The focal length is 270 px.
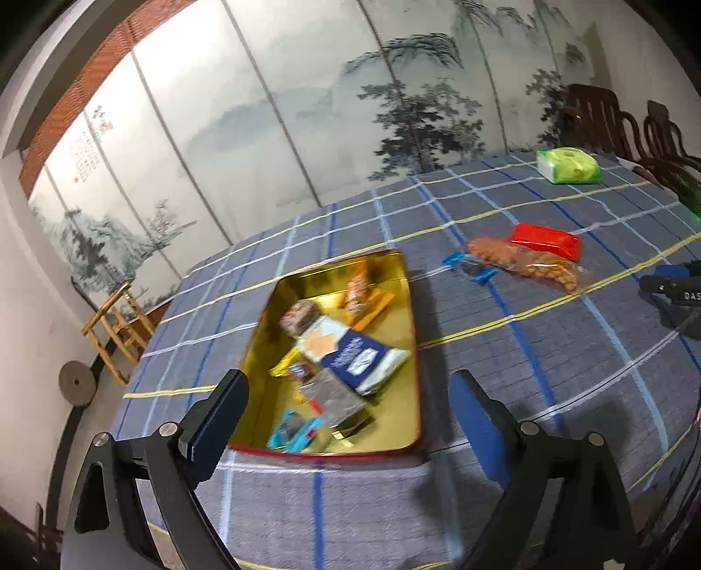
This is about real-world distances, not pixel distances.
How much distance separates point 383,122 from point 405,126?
93mm

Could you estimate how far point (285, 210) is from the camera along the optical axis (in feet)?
3.875

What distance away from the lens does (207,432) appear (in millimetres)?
69

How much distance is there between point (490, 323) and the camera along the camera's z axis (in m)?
0.250

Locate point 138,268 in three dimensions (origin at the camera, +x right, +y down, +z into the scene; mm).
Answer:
(-1335, -187, 1326)

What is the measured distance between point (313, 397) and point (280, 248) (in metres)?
0.410

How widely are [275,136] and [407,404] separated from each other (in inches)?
44.18

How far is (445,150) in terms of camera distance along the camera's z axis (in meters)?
1.013

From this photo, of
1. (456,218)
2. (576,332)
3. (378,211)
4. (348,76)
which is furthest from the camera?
(348,76)

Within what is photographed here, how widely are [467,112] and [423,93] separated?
23.2 cm

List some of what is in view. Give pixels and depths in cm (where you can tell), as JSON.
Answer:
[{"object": "painted screen", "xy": [307, 110], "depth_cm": 89.3}, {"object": "green packet", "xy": [568, 165]}, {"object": "red packet", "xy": [546, 239], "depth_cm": 28.3}, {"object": "small wooden stool", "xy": [118, 325], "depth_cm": 99.2}, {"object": "blue candy", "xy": [471, 268], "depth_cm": 29.7}, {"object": "gold tin", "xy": [397, 281]}]

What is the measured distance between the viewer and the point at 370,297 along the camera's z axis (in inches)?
12.46

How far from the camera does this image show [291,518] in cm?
17.0

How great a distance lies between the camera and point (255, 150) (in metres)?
0.984

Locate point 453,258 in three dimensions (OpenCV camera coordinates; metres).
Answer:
(0.133, -0.051, 0.323)

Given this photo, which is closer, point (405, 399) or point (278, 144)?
point (405, 399)

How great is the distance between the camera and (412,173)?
1078mm

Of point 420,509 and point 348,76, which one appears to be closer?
point 420,509
